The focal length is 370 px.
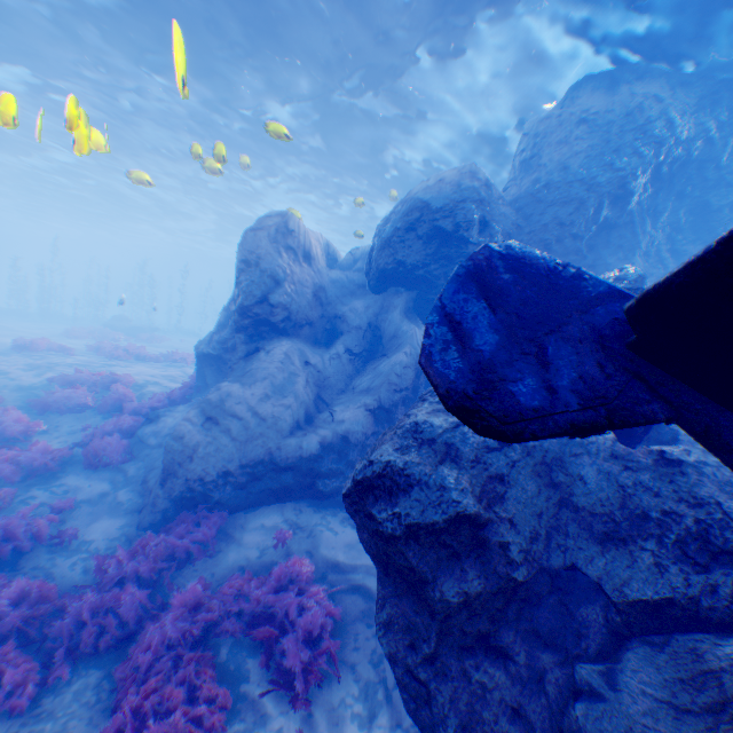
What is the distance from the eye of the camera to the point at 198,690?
511cm

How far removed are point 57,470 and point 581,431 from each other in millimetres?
11977

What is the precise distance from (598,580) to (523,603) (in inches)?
39.3

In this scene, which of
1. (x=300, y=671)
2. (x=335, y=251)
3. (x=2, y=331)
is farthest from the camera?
(x=2, y=331)

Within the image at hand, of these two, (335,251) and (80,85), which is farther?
(80,85)

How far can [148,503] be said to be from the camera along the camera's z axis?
8344 mm

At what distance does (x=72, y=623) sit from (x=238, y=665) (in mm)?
2835

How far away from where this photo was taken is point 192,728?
4.49m

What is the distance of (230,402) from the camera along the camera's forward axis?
29.3 feet

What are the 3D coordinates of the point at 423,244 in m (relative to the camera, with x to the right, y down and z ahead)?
(1.62, -3.49, 10.48)

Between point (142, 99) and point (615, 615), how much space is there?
24.4 meters

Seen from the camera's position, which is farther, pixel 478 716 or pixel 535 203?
pixel 535 203

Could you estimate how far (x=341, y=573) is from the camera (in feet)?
23.2

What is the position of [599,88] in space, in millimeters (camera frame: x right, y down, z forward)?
(7492, -8928, 11781)

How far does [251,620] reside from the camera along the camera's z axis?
610 centimetres

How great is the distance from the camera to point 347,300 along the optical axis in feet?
39.2

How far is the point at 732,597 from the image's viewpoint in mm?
3350

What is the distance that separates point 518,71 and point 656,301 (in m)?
14.2

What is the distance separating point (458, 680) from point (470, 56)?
1604cm

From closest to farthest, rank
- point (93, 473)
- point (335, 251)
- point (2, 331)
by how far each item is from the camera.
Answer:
point (93, 473) < point (335, 251) < point (2, 331)

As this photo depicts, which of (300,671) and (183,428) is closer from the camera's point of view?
(300,671)

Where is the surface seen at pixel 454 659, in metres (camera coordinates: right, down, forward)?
(0.97, 3.23, 4.04)

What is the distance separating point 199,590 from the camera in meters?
6.34
